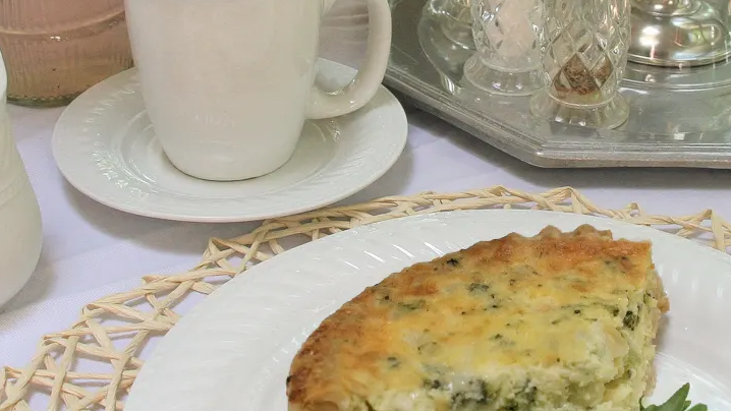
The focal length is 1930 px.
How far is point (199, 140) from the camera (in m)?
0.82
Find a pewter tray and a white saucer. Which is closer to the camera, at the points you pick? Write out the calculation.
Pewter tray: pixel (663, 100), depth ≈ 91.3 cm
White saucer: pixel (168, 192), depth ≈ 82.0 cm
Comparison: 82.0 < 91.3
Closer: white saucer
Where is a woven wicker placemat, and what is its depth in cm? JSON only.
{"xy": [108, 346], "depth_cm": 72.9}
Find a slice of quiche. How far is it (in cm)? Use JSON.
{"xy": [482, 347], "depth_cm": 68.0}
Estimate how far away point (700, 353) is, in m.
0.73
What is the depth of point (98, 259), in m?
0.79
